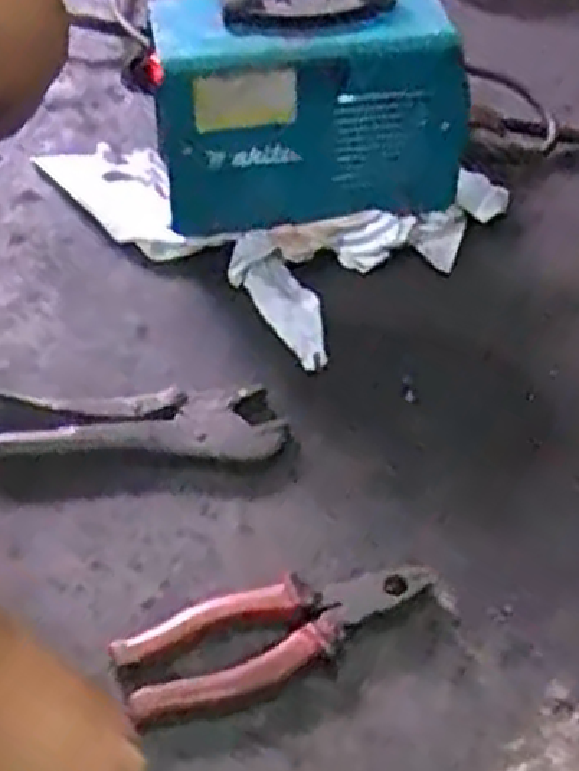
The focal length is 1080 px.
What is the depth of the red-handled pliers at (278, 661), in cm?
62.9
